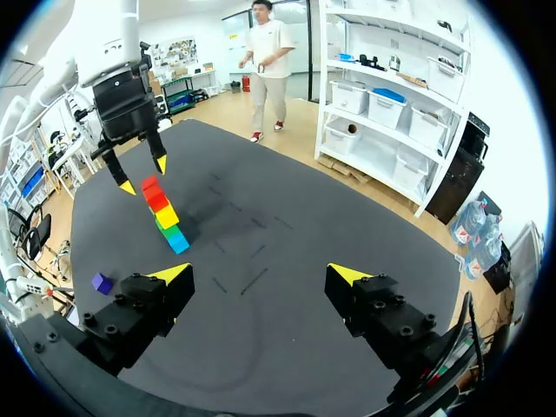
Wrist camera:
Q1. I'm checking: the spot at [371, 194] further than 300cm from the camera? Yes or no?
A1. No

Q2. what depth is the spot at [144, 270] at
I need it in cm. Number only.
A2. 27.7

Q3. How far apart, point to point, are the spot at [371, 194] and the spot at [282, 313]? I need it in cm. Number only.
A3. 142.1

